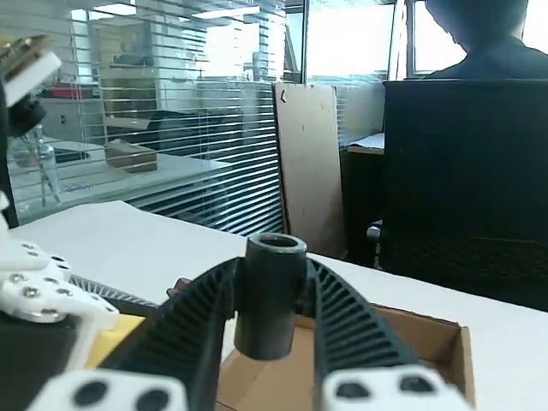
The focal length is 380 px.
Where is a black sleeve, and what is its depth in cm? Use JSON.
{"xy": [271, 300], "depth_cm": 11.8}
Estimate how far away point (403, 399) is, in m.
0.071
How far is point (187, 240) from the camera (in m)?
0.550
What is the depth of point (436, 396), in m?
0.072
